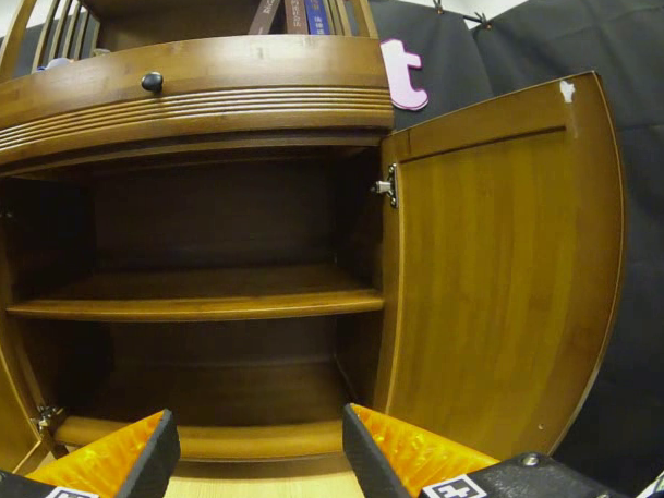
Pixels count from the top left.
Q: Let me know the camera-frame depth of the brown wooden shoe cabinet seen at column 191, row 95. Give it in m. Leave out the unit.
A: 0.323
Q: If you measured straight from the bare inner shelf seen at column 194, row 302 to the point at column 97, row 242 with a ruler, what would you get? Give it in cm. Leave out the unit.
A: 38.4
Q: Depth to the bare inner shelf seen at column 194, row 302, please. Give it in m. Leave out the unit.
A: 0.412
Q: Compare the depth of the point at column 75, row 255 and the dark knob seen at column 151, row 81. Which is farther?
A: point at column 75, row 255
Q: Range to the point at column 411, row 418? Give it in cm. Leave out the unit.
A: 37.1
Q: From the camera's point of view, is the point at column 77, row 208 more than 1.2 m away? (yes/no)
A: no
